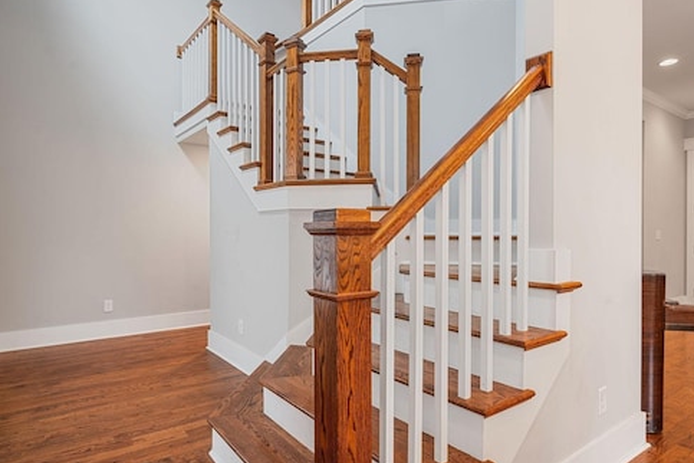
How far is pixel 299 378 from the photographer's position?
2.10m

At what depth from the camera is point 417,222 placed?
4.20 feet

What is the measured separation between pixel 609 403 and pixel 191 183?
4.19 m

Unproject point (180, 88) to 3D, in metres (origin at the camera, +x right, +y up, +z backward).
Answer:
(-1.79, 1.53, -4.65)

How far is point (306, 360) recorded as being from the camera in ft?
7.93

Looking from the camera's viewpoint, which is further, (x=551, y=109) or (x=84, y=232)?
(x=84, y=232)

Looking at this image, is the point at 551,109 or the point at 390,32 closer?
the point at 551,109

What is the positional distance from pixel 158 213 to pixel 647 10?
4729 millimetres

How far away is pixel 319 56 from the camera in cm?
293

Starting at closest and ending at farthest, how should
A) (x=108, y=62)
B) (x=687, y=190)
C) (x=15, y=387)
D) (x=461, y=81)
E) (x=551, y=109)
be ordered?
(x=551, y=109), (x=15, y=387), (x=461, y=81), (x=108, y=62), (x=687, y=190)

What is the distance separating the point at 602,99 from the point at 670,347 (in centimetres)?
316

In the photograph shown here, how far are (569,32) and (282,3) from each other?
15.6 feet

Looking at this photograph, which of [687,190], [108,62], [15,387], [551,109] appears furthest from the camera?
[687,190]

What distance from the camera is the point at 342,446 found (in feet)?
3.52

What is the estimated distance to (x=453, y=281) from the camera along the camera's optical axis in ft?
6.93

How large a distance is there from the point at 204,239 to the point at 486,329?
3953mm

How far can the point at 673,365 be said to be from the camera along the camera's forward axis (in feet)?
11.5

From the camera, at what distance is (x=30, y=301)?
376 centimetres

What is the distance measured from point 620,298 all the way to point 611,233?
297 millimetres

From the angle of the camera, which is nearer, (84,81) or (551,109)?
(551,109)

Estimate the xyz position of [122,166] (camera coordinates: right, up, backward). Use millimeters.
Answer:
(-2267, 657, -4321)

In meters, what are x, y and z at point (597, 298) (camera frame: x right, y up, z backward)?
(1.03, -0.28, -1.89)

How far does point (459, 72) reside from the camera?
3628mm
